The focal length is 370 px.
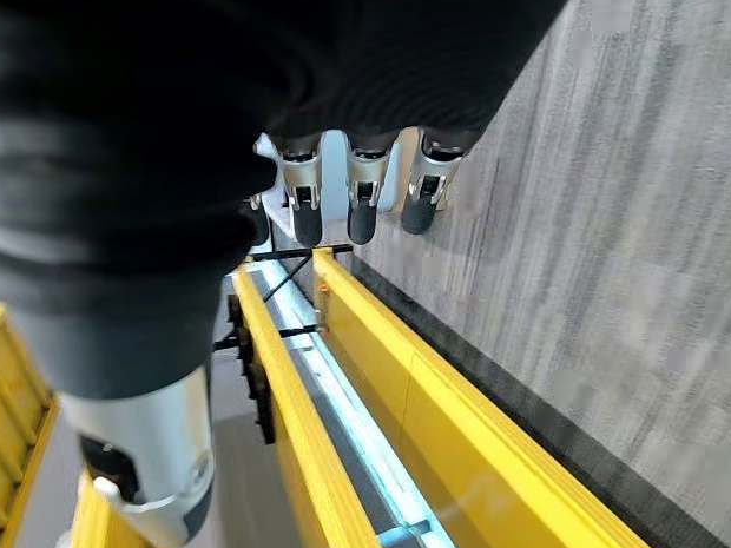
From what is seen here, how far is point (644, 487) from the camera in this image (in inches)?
23.22

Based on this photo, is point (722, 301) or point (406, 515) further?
point (406, 515)

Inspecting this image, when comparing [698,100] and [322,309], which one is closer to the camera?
[698,100]

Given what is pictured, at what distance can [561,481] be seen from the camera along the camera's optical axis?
0.534 meters

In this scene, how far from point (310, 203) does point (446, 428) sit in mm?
711

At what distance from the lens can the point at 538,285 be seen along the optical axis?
2.310 feet

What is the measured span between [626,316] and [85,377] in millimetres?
677

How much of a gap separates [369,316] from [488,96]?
3.010 ft

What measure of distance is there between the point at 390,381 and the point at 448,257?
34.9 centimetres

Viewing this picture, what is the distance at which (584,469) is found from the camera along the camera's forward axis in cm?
68.1

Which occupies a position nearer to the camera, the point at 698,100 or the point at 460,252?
the point at 698,100

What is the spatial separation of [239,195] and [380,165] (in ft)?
0.307

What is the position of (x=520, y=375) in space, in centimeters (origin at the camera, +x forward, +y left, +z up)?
(78.4, -32.2, -21.2)

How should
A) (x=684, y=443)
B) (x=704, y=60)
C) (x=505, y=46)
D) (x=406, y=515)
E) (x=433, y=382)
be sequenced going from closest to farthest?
(x=505, y=46) → (x=704, y=60) → (x=684, y=443) → (x=433, y=382) → (x=406, y=515)

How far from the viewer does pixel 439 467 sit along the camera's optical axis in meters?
0.811

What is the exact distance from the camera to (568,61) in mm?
573

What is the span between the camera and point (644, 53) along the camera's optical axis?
487 millimetres

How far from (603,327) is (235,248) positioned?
683 millimetres

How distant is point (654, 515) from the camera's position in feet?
1.902

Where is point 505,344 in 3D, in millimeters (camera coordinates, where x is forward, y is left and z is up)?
(805, -298, -152)

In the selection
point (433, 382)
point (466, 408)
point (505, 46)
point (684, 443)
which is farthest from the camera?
point (433, 382)

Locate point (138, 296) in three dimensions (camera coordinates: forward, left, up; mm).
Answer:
(54, 34, -3)

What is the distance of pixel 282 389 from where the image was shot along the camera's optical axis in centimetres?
67.4
